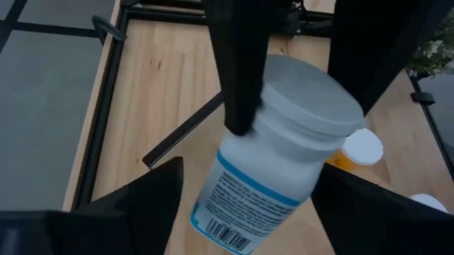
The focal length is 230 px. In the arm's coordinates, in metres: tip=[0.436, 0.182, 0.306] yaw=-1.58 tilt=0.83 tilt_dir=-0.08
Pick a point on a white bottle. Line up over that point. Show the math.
White bottle: at (260, 181)
Spot straight below the gripper: (249, 169)
Error right in the image ~ -0.002 m
Error up in the image ~ -0.014 m
Image right, in the arm's axes = (cos(yaw), sin(yaw)) = (cos(-1.58), sin(-1.58)) = (-0.009, -1.000)
Image up, in the arm's axes = (-sin(yaw), cos(yaw)) = (1.000, -0.009)
Move = error right * image right + error up * image up = -0.002 * (-0.009, -1.000) + (-0.014) * (1.000, -0.009) = (-0.014, 0.002) m
New position = tip + move = (0.436, 0.182) + (-0.014, 0.002) = (0.422, 0.184) m
Distance to move = sqrt((-0.014)**2 + 0.002**2) = 0.014 m
Lined up before moving (within 0.02 m)? 0.014 < 0.02, so yes
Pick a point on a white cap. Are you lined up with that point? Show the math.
White cap: at (362, 148)
Spot straight below the gripper: (249, 169)
Error right in the image ~ 0.137 m
Error up in the image ~ 0.059 m
Image right, in the arm's axes = (cos(yaw), sin(yaw)) = (cos(-1.58), sin(-1.58)) = (-0.009, -1.000)
Image up, in the arm's axes = (-sin(yaw), cos(yaw)) = (1.000, -0.009)
Move = error right * image right + error up * image up = 0.137 * (-0.009, -1.000) + 0.059 * (1.000, -0.009) = (0.058, -0.138) m
New position = tip + move = (0.436, 0.182) + (0.058, -0.138) = (0.494, 0.044) m
Distance to move = sqrt(0.058**2 + (-0.138)**2) = 0.150 m
Lined up (within 0.02 m)? 0.150 >= 0.02, so no
